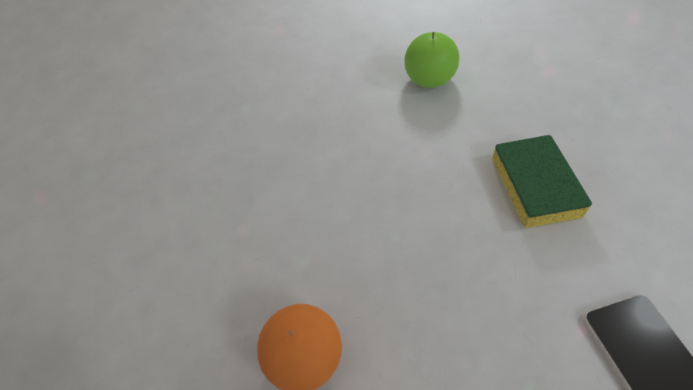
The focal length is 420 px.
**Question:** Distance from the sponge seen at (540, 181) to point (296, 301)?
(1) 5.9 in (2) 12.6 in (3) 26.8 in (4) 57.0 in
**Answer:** 2

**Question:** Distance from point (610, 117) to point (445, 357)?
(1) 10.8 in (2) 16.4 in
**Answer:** 2

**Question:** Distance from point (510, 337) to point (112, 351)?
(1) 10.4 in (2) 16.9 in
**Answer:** 2

